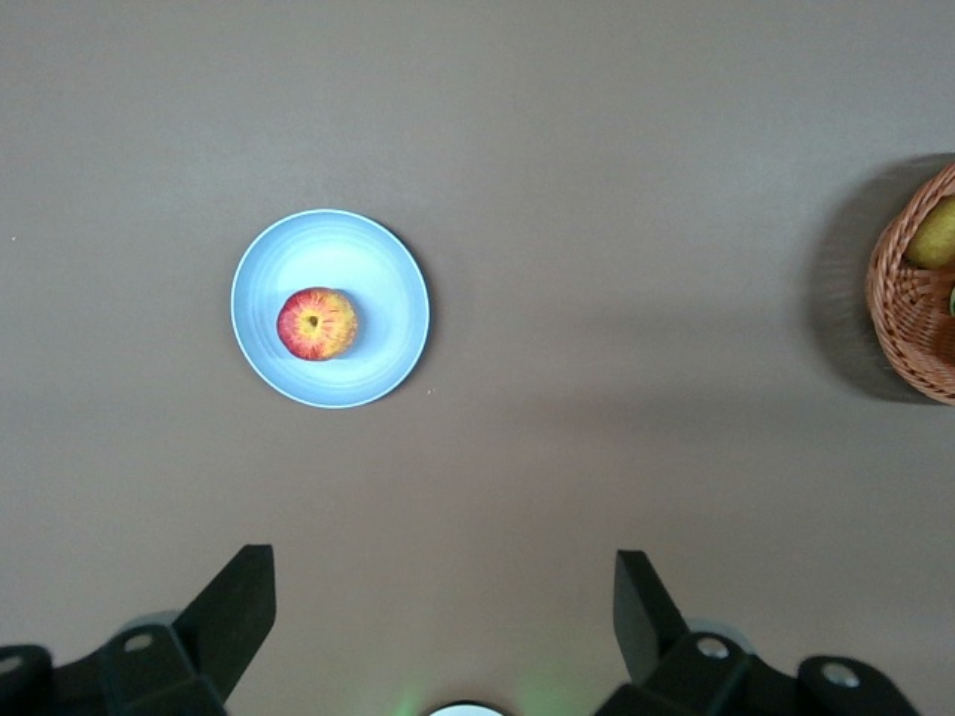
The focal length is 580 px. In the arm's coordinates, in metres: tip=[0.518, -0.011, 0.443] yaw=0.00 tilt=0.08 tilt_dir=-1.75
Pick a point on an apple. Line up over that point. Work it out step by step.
Apple: at (317, 324)
Where the gripper would land: (478, 353)
Gap right in the image ≈ -0.146 m
Gap up in the image ≈ 0.040 m
Image right, in the arm's axes = (cos(yaw), sin(yaw)) = (cos(0.00), sin(0.00)) = (1.000, 0.000)
Image up, in the arm's axes = (-sin(yaw), cos(yaw)) = (0.000, 1.000)
Move = gap right × image right + gap up × image up = -0.146 × (1.000, 0.000) + 0.040 × (0.000, 1.000) = (-0.146, 0.040) m
New position = tip + move = (0.518, -0.011) + (-0.146, 0.040) = (0.372, 0.029) m
Distance to move = √((-0.146)² + 0.040²) = 0.151 m
Lined up before the move (within 0.02 m)? 0.151 ≥ 0.02, so no
